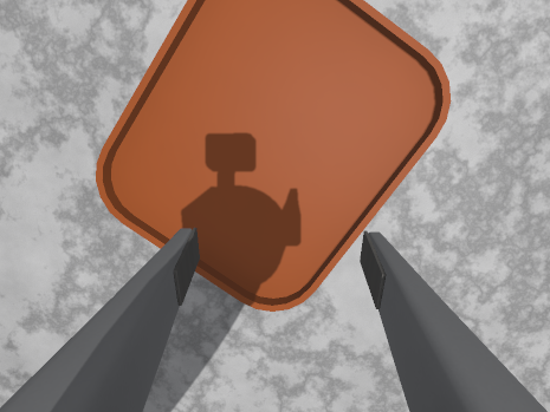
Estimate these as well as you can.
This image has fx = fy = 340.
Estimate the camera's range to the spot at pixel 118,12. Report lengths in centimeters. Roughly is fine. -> 32 centimeters
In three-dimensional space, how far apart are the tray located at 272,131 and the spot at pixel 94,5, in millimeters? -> 202 millimeters
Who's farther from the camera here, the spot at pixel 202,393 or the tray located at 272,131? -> The spot at pixel 202,393
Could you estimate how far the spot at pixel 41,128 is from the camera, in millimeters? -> 344 millimeters
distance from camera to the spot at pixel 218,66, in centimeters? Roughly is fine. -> 32 centimeters
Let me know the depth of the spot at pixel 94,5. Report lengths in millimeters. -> 317 millimeters
